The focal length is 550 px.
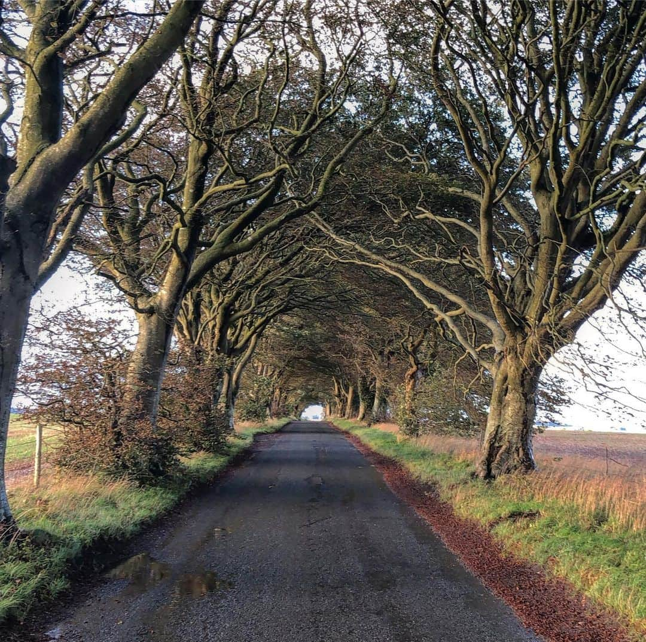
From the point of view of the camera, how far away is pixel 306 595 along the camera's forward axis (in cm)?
564

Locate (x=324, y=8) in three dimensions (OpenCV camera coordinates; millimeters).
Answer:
(31, -6462, 11273)

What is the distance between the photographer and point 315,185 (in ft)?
52.9

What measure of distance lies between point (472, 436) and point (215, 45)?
16.5 metres

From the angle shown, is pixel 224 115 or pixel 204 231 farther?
pixel 204 231

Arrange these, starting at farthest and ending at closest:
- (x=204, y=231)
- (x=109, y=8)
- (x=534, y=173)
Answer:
(x=204, y=231)
(x=534, y=173)
(x=109, y=8)

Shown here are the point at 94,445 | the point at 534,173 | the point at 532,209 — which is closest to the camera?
the point at 94,445

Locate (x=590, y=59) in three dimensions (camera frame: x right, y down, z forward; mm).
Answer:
(5611, -5486, 11430)

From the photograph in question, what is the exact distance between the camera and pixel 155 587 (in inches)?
227

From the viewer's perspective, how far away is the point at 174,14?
6.46 meters

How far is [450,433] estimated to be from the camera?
21922 millimetres

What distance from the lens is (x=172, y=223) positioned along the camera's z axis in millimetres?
15445

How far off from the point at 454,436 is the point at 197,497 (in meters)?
13.2

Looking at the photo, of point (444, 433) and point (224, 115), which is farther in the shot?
point (444, 433)

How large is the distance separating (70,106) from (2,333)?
19.4 ft

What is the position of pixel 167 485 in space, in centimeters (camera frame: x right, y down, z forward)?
(-310, 329, 1089)

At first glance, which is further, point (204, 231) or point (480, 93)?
point (204, 231)

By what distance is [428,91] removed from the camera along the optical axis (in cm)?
1305

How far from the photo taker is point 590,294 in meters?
11.1

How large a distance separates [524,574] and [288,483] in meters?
7.77

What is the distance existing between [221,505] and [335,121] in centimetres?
994

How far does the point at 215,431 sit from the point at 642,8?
49.4 ft

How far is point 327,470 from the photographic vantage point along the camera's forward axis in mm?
16312
